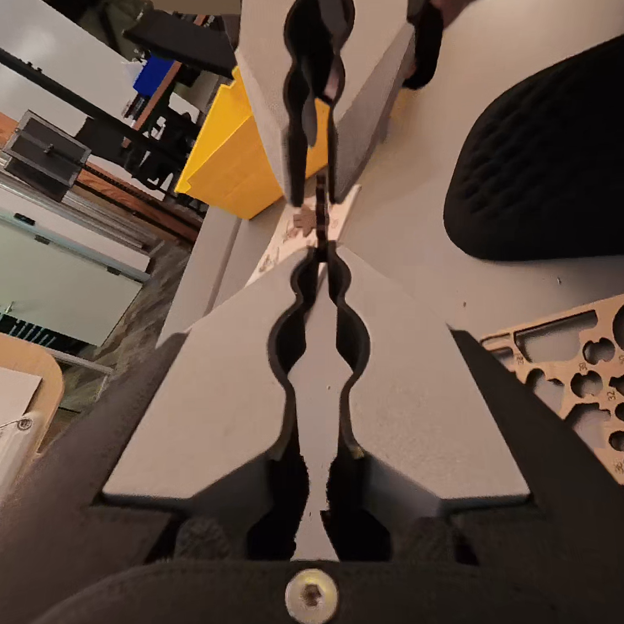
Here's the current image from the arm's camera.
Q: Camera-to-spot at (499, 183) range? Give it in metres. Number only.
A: 0.250
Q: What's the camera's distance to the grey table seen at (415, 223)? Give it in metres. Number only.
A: 0.324
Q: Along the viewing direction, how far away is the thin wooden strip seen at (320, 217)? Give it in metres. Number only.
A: 0.143
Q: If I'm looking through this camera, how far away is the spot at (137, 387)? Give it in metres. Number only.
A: 0.085
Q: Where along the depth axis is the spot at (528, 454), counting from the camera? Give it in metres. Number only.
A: 0.070
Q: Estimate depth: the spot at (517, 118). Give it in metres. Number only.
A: 0.258
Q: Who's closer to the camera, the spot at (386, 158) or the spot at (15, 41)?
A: spot at (386, 158)
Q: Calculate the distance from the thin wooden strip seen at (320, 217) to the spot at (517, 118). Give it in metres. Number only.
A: 0.189
